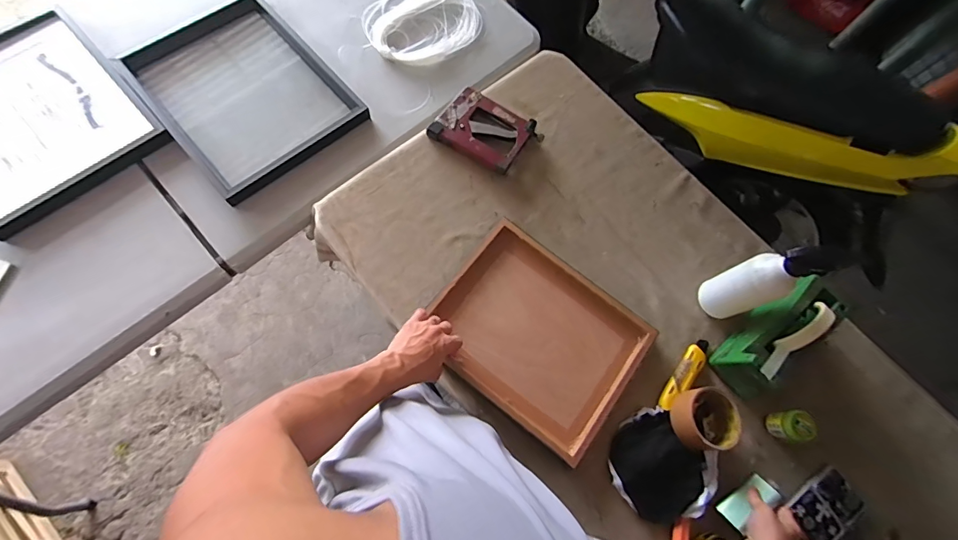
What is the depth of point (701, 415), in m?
0.616
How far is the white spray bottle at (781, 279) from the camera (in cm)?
63.8
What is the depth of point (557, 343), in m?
0.664
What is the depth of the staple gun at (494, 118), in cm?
79.3
